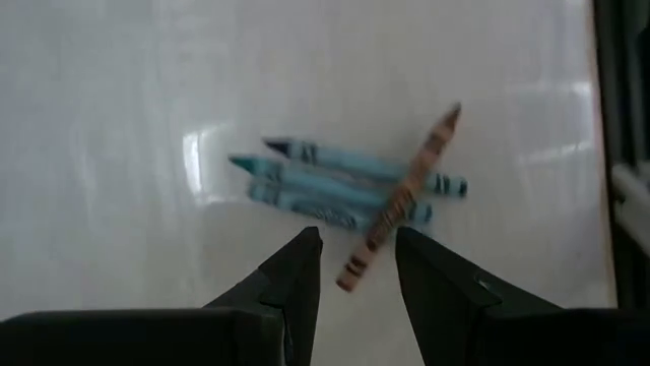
the brownish crayon at (x=400, y=198) distance from lens (centimetres): 12
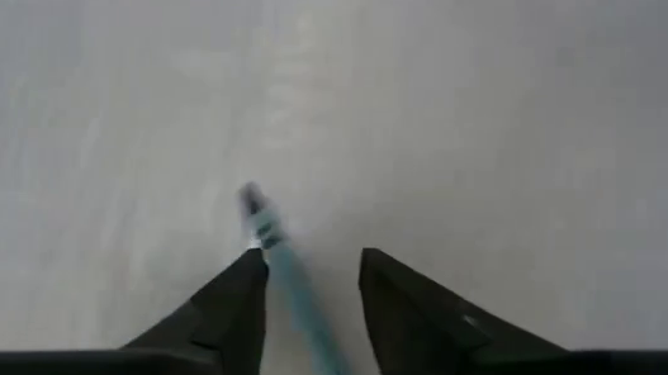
the teal-blue crayon at (x=288, y=286) distance from lens (centimetres): 12
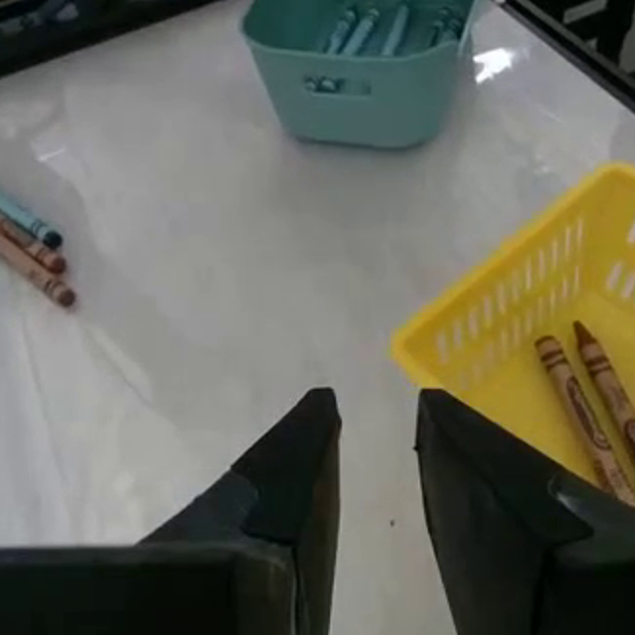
the yellow tray at (x=546, y=288) distance from lens (centimetres): 23
